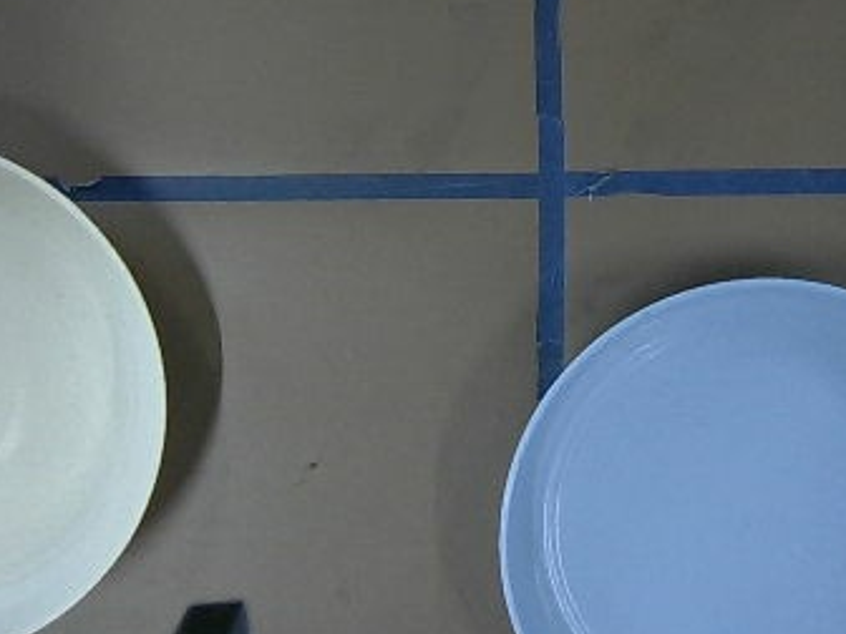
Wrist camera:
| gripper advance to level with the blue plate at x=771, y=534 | 291 millimeters |
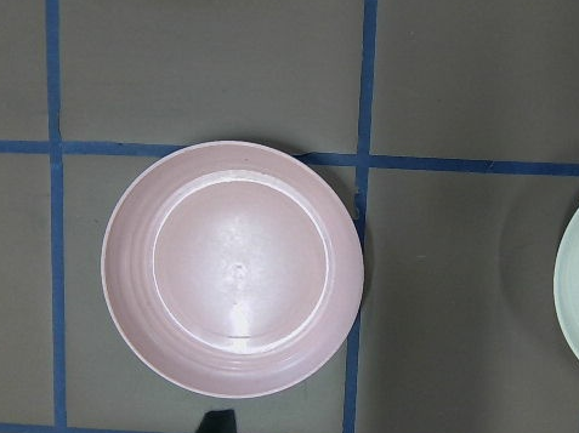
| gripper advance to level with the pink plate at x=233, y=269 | 298 millimeters |
